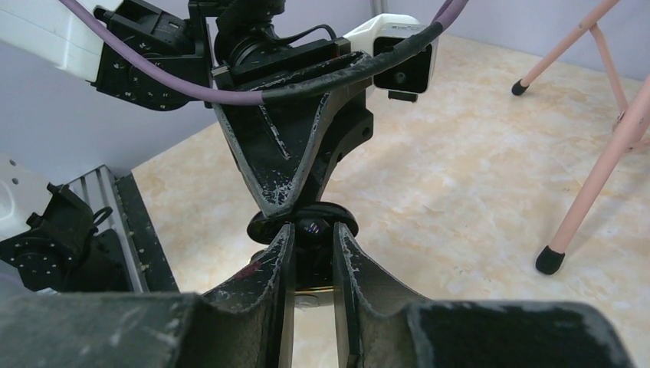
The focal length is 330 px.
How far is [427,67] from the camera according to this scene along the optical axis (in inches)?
8.95

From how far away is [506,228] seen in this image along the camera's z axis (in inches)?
14.84

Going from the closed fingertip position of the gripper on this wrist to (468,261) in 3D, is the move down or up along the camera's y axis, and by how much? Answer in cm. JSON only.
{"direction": "down", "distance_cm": 6.1}

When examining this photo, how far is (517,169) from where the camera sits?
0.43 m

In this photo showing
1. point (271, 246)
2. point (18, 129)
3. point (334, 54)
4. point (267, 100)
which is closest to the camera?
point (271, 246)

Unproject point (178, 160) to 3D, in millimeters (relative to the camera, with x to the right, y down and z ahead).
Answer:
(-270, -47, 610)

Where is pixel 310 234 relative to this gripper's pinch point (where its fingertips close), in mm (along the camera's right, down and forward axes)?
(-3, 2, 1)

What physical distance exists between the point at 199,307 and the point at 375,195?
422mm

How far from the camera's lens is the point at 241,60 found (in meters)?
0.23

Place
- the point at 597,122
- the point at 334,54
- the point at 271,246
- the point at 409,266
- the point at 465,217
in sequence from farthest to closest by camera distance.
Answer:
the point at 597,122, the point at 465,217, the point at 409,266, the point at 334,54, the point at 271,246

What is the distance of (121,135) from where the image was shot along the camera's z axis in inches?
25.45

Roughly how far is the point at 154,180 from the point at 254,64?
471 mm

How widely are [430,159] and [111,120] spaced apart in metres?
0.58

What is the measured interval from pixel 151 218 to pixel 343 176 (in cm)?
30.7

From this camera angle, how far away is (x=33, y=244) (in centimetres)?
32.4

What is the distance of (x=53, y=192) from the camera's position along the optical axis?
357 mm

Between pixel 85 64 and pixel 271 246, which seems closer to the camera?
pixel 271 246

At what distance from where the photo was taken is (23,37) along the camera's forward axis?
21.6 cm

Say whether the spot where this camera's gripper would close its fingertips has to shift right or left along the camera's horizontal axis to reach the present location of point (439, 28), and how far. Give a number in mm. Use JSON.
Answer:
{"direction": "right", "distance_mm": 62}

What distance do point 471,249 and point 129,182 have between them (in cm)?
58.8

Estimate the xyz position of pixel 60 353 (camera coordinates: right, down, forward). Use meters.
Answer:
(-0.025, 0.016, 0.031)

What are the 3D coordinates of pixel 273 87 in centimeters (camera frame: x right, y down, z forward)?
(-3.0, -5.7, 18.9)

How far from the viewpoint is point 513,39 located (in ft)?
2.04

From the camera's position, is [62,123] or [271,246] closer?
[271,246]

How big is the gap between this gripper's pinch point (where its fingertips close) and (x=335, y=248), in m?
0.02

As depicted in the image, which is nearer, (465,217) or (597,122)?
(465,217)

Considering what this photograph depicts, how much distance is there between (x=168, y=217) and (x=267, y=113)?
39.9 centimetres
